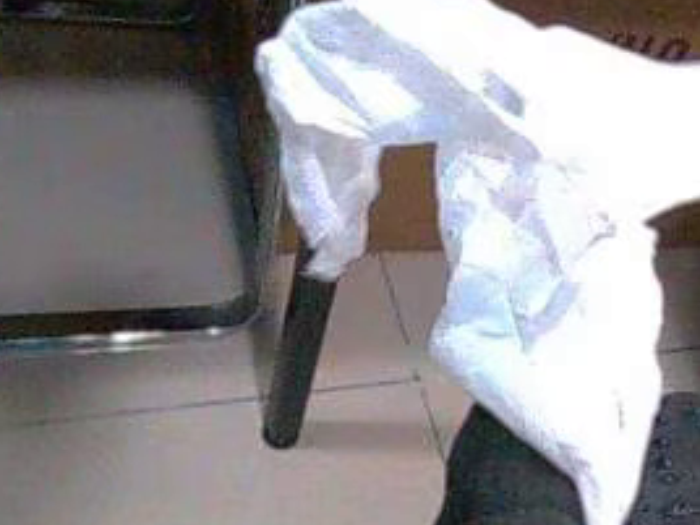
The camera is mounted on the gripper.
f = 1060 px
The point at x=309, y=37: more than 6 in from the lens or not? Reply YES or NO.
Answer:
NO
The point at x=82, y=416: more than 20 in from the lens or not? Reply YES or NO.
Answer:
YES
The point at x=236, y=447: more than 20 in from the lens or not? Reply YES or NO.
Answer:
YES
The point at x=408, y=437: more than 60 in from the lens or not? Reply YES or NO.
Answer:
NO
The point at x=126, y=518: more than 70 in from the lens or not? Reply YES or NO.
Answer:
NO
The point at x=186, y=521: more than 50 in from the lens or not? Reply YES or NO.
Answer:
NO
